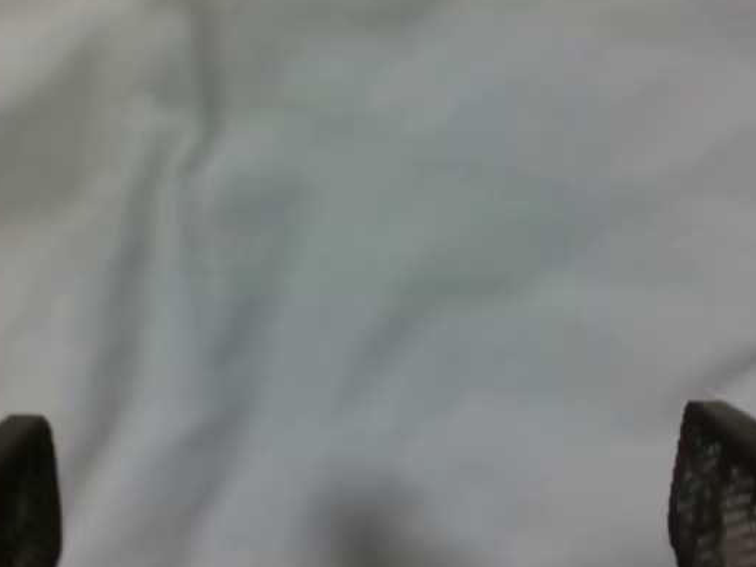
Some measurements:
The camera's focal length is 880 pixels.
- TCP line-up move for the white fabric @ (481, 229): right: 31 mm and up: 2 mm
- forward gap from the fingertips along the gripper's pointing direction to the white fabric: 89 mm
